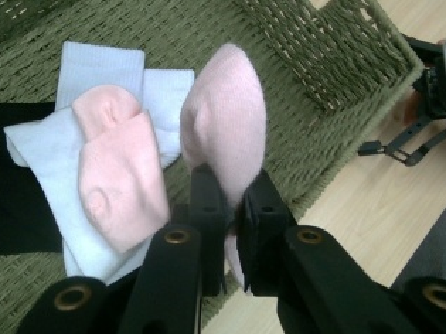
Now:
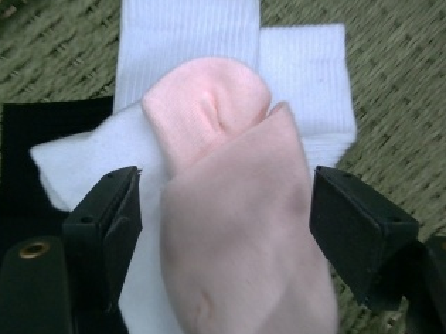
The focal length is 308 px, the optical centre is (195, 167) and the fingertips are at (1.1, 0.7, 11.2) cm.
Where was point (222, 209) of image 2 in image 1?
[110, 158]
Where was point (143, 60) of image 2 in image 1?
[74, 82]
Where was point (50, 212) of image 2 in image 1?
[13, 166]
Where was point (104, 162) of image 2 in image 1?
[48, 136]
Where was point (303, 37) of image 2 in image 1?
[170, 75]
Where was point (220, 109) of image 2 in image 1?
[113, 111]
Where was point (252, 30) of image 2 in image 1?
[139, 70]
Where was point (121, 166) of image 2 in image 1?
[58, 139]
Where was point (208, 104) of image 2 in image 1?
[107, 108]
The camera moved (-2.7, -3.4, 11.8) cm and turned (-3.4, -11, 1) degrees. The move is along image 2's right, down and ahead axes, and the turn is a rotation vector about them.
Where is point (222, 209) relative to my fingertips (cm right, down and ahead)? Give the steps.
Match in image 1: (110, 158)
Lens distortion: small
Without the rotation = (110, 158) rotated by (3.4, 11, -1) degrees = (171, 141)
Disparity in y = 141 - 209 = -68 px
Pixels from centre = 141 - 167 = -26 px
Depth = (focal length * move down - pixels from centre * move ahead) / disparity = (308 * (-3.4) - (-26) * 11.8) / (-68) = (-1047.2 - (-306.8)) / (-68) = -740.4 / (-68) = 10.9 cm
Right of the camera = (x - centre x) * depth / focal length = (222 - 195) * 10.9 / 308 = 1.0 cm
Down from the camera = (y - centre y) * depth / focal length = (209 - 167) * 10.9 / 308 = 1.5 cm
From the fingertips = (right, down, depth) - fingertips = (1.0, 1.5, 10.9) - (1.1, 0.7, 11.2) = (-0.1, 0.8, -0.3) cm
Would the fingertips close on that exact spot? yes
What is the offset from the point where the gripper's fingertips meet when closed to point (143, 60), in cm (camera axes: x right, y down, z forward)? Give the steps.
Match in image 1: (74, 82)
Lens distortion: small
Without the rotation = (74, 82) rotated by (3.4, 11, -1) degrees = (135, 69)
Disparity in y = 69 - 60 = 9 px, too small to triangulate
Depth ≈ 15.3 cm
Right of the camera = (x - centre x) * depth / focal length = (143 - 195) * 15.3 / 308 = -2.6 cm
Down from the camera = (y - centre y) * depth / focal length = (60 - 167) * 15.3 / 308 = -5.3 cm
From the fingertips = (right, down, depth) - fingertips = (-2.6, -5.3, 15.3) - (1.1, 0.7, 11.2) = (-3.7, -6.0, 4.1) cm
Would the fingertips close on that exact spot? no
